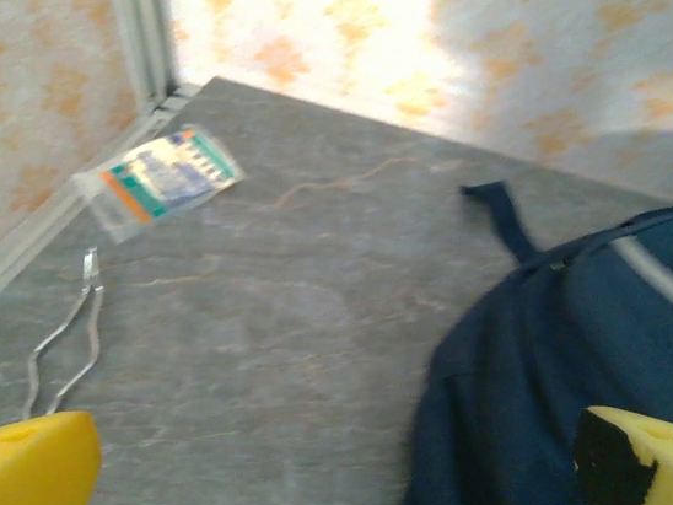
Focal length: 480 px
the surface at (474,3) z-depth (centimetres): 41.9
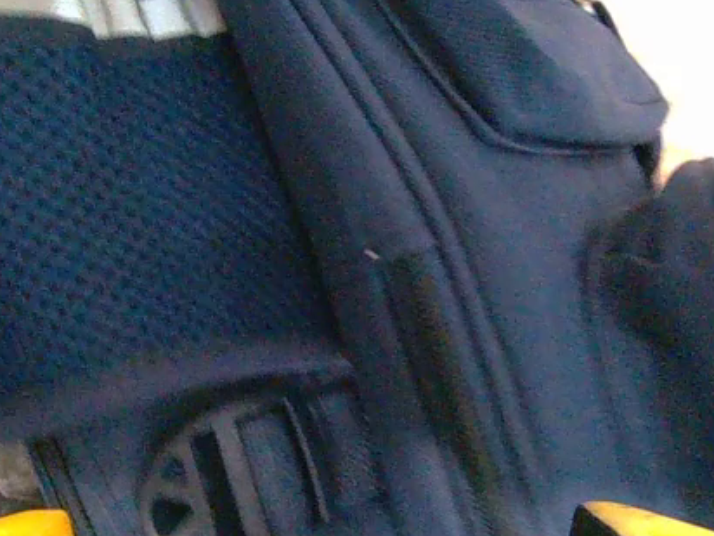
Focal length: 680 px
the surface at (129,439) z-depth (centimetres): 11.8
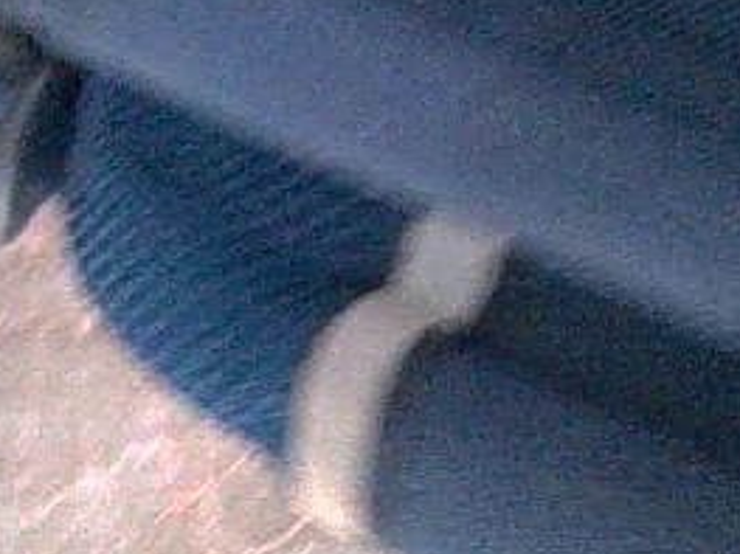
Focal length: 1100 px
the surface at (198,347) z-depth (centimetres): 14.7
